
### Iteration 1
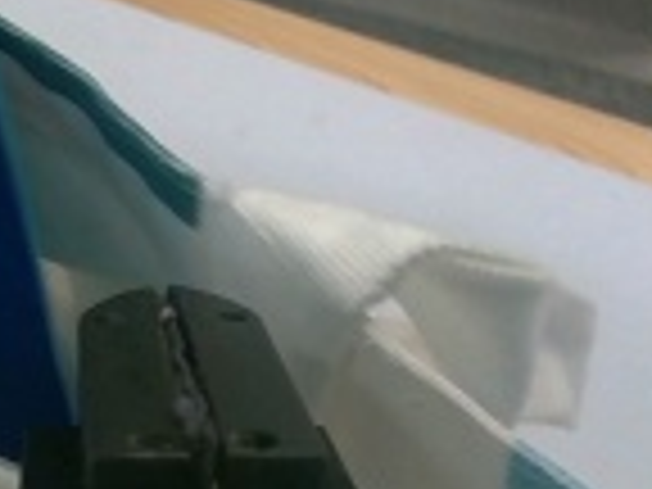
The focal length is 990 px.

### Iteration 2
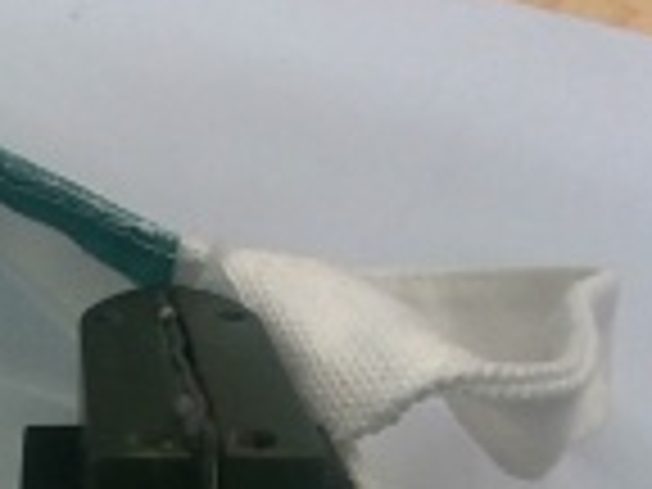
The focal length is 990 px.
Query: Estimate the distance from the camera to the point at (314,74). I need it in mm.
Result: Approximately 287 mm.
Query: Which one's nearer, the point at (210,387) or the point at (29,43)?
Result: The point at (210,387).
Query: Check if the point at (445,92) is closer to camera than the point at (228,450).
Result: No.
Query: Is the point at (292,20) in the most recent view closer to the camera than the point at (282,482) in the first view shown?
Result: No.
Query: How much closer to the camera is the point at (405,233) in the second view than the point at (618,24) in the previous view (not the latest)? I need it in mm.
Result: 1484 mm.
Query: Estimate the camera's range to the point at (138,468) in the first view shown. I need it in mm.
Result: Approximately 78 mm.
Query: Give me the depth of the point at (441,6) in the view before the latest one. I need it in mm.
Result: Approximately 1764 mm.
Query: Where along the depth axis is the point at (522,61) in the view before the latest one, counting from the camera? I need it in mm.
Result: Approximately 1661 mm.
